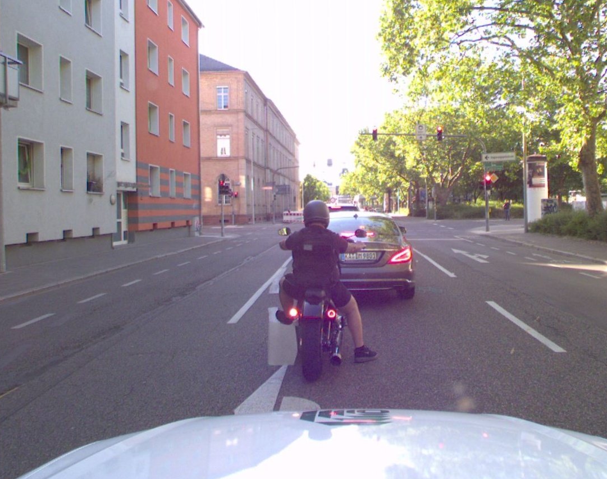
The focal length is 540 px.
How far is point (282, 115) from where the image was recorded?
7094 centimetres

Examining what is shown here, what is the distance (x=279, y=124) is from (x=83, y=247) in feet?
181

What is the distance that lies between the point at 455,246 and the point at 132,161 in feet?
43.1

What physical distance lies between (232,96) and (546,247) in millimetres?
36060

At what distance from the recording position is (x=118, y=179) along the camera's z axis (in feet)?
68.9

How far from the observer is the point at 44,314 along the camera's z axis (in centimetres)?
888

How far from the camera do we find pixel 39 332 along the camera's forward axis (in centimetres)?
753

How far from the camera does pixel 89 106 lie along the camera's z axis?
19.4 meters

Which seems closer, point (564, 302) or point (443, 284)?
point (564, 302)

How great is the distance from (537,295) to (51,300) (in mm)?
8503

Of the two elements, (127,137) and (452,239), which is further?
(452,239)

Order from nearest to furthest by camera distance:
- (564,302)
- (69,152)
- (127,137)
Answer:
(564,302) → (69,152) → (127,137)

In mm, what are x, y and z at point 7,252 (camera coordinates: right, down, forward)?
(-7525, 284, 14538)

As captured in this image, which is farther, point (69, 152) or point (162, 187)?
point (162, 187)

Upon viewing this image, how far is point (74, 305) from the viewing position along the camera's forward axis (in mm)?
9611

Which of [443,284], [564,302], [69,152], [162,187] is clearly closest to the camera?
[564,302]

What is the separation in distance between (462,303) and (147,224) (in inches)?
708

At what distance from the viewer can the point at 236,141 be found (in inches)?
1917

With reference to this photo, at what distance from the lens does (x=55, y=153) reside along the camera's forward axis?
16.4m

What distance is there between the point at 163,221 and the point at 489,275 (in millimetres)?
17649

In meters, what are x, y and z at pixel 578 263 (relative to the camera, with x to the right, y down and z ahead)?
(7.10, 0.60, 13.66)

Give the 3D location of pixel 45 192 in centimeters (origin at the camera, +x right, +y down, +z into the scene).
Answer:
(-727, -137, 1597)

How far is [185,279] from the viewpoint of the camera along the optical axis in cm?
1265
